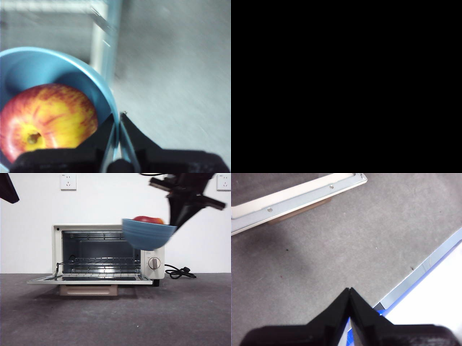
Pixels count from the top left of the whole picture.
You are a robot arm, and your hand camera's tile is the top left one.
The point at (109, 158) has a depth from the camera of 9 centimetres.
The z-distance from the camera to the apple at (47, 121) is 12 centimetres.
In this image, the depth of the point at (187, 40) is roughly 26 centimetres.
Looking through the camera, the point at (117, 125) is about 11 centimetres away.
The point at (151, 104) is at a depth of 28 centimetres.
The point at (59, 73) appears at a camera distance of 15 centimetres.
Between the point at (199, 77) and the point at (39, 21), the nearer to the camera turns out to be the point at (199, 77).
